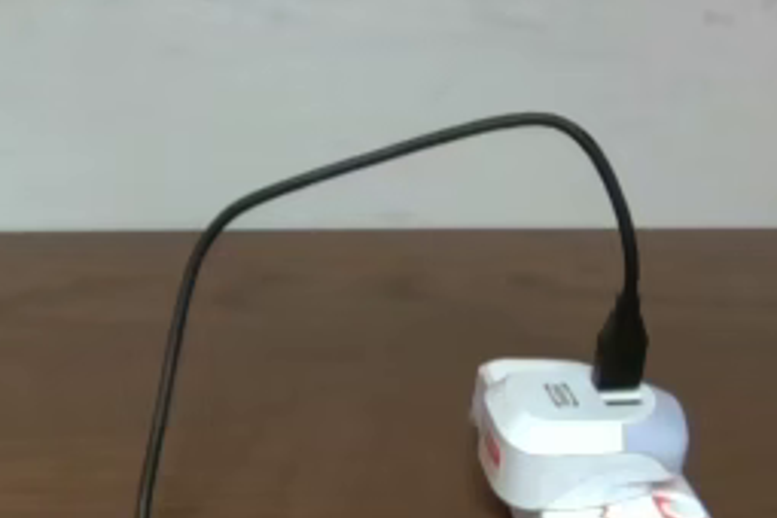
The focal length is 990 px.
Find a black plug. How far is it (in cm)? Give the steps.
Position in the image: (626, 339)
Edge pixels: (616, 387), (629, 290)
Size in pixels = sqrt((629 - 616)^2 + (387 - 290)^2) = 98 px
Real size: about 3.4 cm
Depth = focal length * real size / size in pixels = 990 * 3.4 / 98 = 34.3 cm
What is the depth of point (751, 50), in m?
0.578
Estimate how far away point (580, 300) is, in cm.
54.0
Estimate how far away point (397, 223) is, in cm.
61.9
